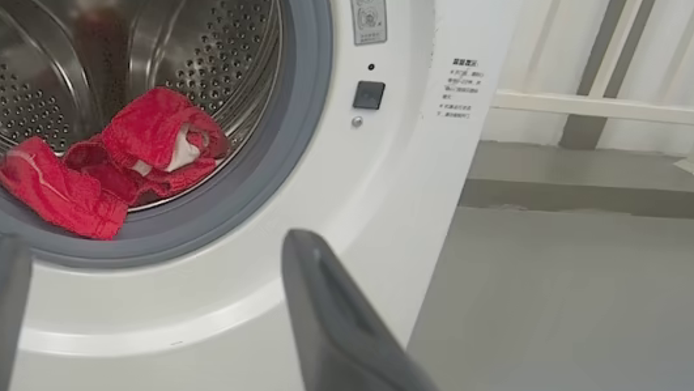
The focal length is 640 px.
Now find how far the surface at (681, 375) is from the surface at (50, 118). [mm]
It comes to 946 millimetres.
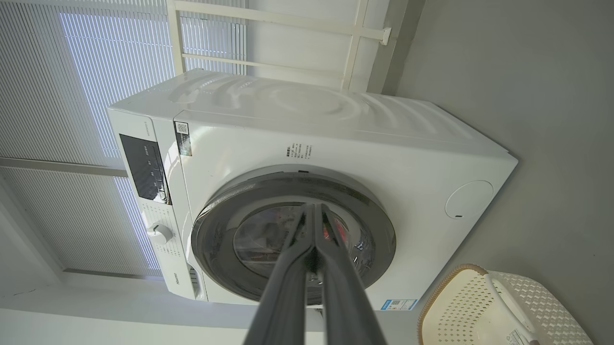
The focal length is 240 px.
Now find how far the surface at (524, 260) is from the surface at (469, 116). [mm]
It comes to 362 millimetres.
